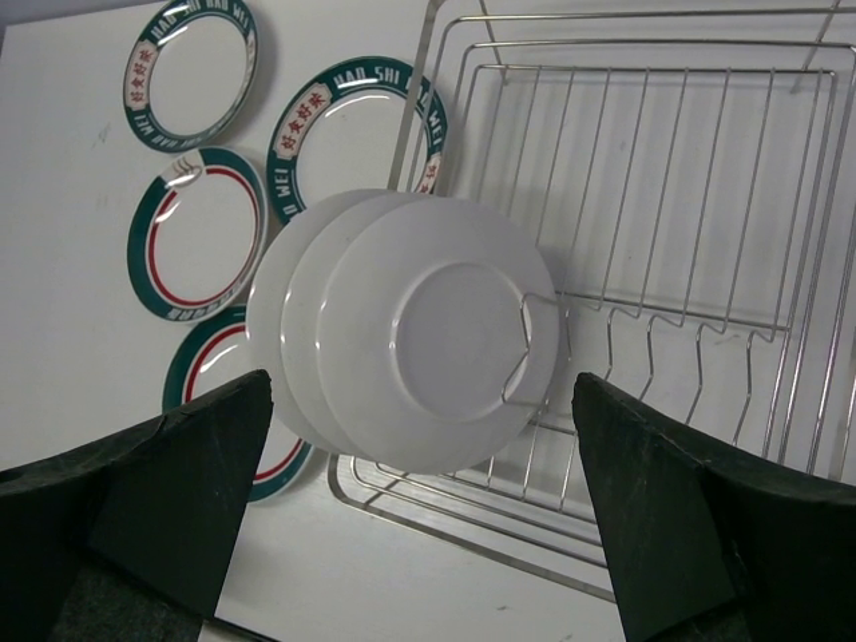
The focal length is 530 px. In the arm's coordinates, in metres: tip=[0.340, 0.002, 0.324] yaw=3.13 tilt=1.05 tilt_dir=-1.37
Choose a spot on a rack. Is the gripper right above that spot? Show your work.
Rack: pixel (664, 147)
Spot straight below the gripper: (564, 389)
Error right in the image ~ 0.086 m
Error up in the image ~ 0.194 m
Image right, in the arm's axes = (cos(yaw), sin(yaw)) = (cos(3.13), sin(3.13)) = (-1.000, 0.012)
Image up, in the arm's axes = (-sin(yaw), cos(yaw)) = (-0.012, -1.000)
Move = error right * image right + error up * image up = 0.086 * (-1.000, 0.012) + 0.194 * (-0.012, -1.000) = (-0.088, -0.193) m
New position = tip + move = (0.340, 0.002) + (-0.088, -0.193) = (0.252, -0.191) m
Distance to move = sqrt((-0.088)**2 + (-0.193)**2) = 0.212 m
Lined up (within 0.02 m)? 0.212 >= 0.02, so no
